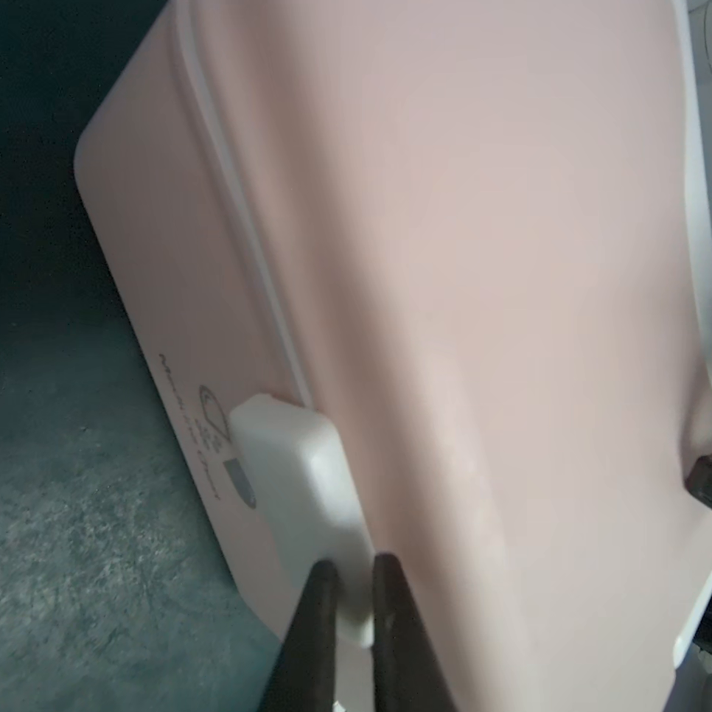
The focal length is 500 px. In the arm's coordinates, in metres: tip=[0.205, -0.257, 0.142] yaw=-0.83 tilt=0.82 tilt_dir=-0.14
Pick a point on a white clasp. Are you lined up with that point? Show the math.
White clasp: pixel (298, 469)
Spot straight below the gripper: (302, 561)
Offset right in the picture ≈ -0.010 m
Offset up in the picture ≈ 0.024 m
Picture right, in the arm's axes = (cos(yaw), sin(yaw)) = (cos(-0.83), sin(-0.83)) = (0.675, -0.738)
Picture up, in the arm's axes = (-sin(yaw), cos(yaw)) = (0.738, 0.675)
Move = offset right · picture right + offset up · picture up = -0.010 · (0.675, -0.738) + 0.024 · (0.738, 0.675) = (0.011, 0.024) m
New position = tip + move = (0.205, -0.257) + (0.011, 0.024) = (0.216, -0.233) m
Length of the move = √(0.011² + 0.024²) = 0.026 m
Lined up (within 0.02 m)? 0.026 ≥ 0.02, so no
